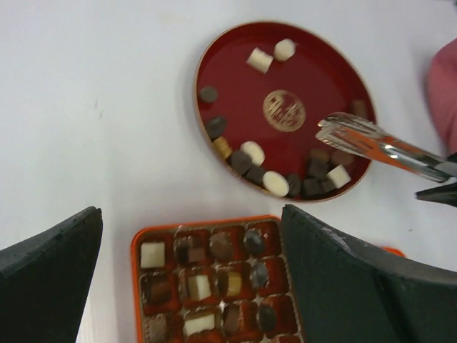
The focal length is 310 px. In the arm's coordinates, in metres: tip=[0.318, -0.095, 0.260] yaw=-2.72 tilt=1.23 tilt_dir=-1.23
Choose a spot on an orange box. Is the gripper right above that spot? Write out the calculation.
Orange box: at (135, 243)
Where the gripper would land: (151, 251)
Gap right in the picture ≈ -0.020 m
Gap up in the picture ≈ 0.007 m
Picture right, in the arm's axes = (cos(yaw), sin(yaw)) = (cos(-2.72), sin(-2.72)) = (-0.912, -0.409)
Picture up, in the arm's axes = (-sin(yaw), cos(yaw)) = (0.409, -0.912)
Move = gap right * picture right + gap up * picture up = -0.020 * (-0.912, -0.409) + 0.007 * (0.409, -0.912) = (0.021, 0.002) m
Target = tip + move = (0.318, -0.095) + (0.021, 0.002) = (0.339, -0.093) m
Length of the move = sqrt(0.021^2 + 0.002^2) = 0.021 m
Lined up (within 0.02 m)? 0.021 >= 0.02, so no
